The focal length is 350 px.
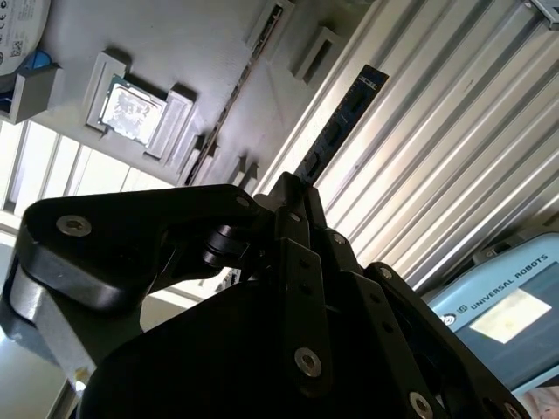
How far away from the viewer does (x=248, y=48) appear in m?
0.230

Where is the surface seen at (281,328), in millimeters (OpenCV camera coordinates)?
(1, 23, 67)

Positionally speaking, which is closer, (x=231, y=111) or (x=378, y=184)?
(x=231, y=111)

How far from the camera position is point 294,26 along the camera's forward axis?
0.226m

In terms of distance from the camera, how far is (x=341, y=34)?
9.09 inches

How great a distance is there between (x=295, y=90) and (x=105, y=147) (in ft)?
0.487

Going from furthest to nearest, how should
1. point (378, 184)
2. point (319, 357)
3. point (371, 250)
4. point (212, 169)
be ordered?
point (371, 250) > point (378, 184) > point (212, 169) > point (319, 357)

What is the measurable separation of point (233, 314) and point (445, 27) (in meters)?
0.251

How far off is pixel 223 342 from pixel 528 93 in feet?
0.996

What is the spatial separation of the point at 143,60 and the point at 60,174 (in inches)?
4.73

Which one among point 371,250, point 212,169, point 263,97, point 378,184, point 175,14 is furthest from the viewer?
point 371,250

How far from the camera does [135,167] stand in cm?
27.0

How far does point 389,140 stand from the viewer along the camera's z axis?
0.277 metres

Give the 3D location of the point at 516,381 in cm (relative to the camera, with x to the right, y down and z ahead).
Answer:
(28.4, 20.6, 40.8)

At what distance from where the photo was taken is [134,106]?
9.21 inches

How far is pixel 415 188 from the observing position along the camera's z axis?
30.1cm

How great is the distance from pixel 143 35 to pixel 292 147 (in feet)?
0.423

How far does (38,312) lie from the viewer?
0.230 ft

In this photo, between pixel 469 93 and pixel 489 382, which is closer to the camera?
pixel 489 382

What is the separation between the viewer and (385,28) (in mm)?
235

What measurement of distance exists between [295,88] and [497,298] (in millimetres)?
271

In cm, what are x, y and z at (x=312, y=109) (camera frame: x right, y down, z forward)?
(2.5, -7.5, 26.0)

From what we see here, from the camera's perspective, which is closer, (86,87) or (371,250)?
(86,87)
